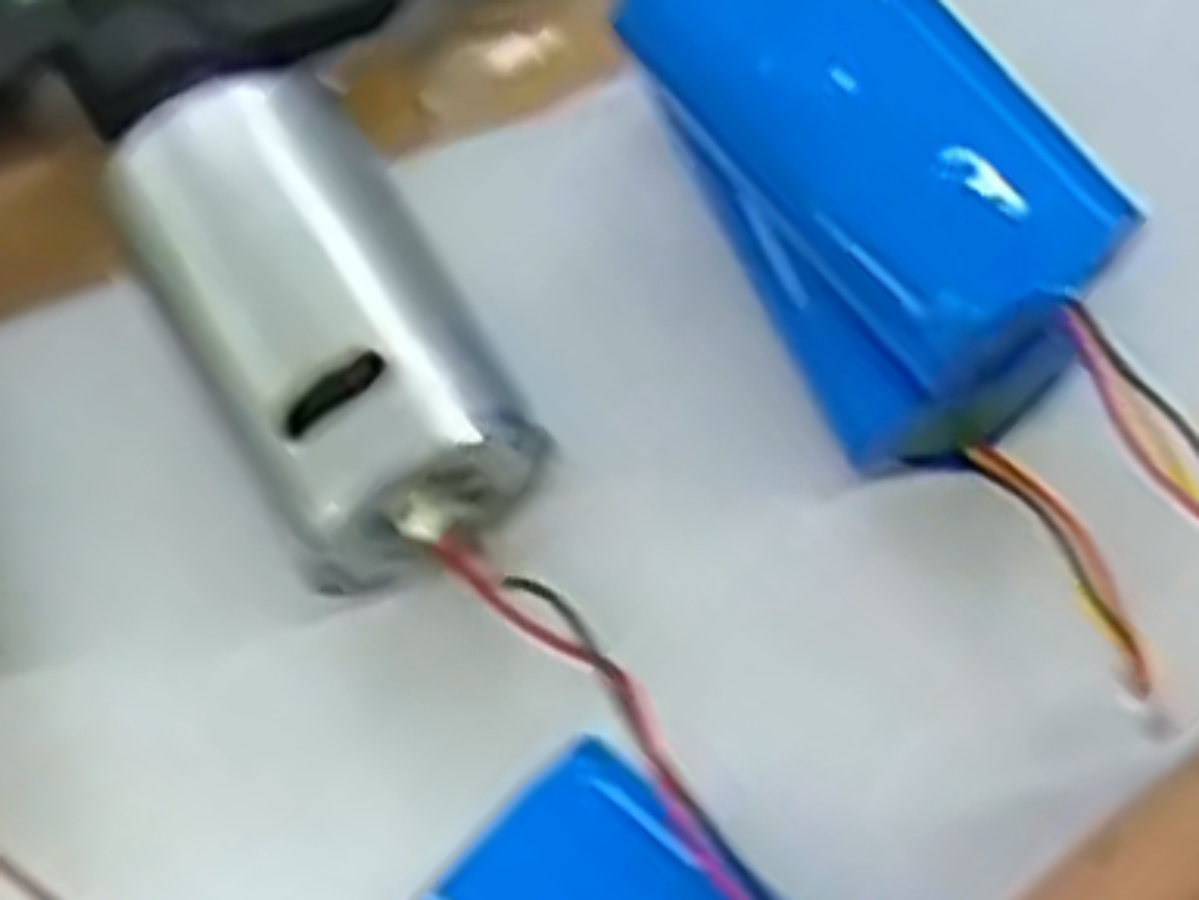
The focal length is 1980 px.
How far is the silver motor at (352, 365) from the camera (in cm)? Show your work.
Opposite edges: (148, 111), (423, 570)
Physical span ~ 6.9 cm
Apparent span = sqrt((423 - 148)**2 + (570 - 111)**2) = 535 px
Distance from the camera = focal length * physical span / apparent span = 1980 * 6.9 / 535 = 25.5 cm
